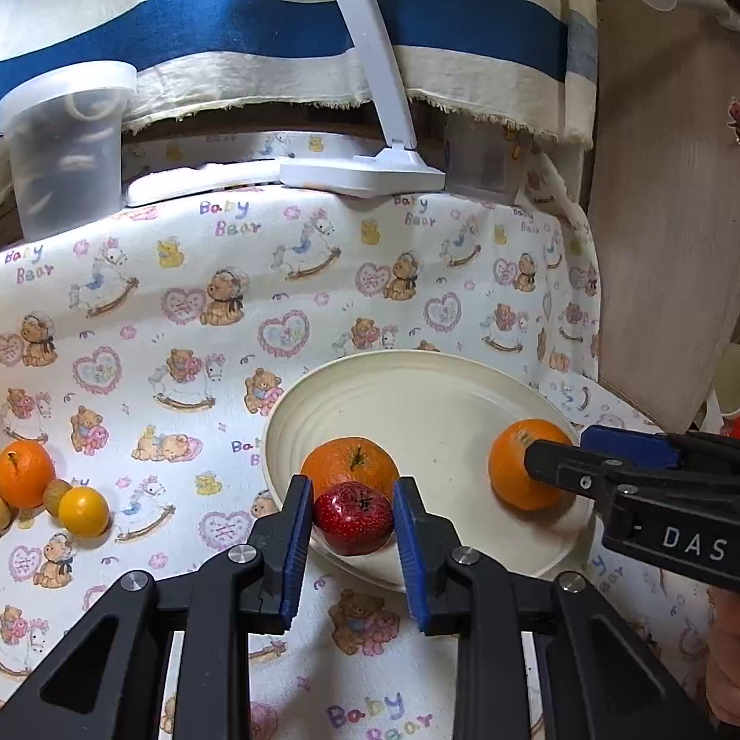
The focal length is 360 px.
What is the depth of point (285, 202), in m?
0.201
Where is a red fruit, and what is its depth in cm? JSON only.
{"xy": [352, 513], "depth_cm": 11.0}
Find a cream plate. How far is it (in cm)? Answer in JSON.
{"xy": [437, 410], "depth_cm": 24.8}
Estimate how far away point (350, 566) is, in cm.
13.5
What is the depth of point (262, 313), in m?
0.230
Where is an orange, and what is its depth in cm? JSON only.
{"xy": [512, 484], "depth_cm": 17.6}
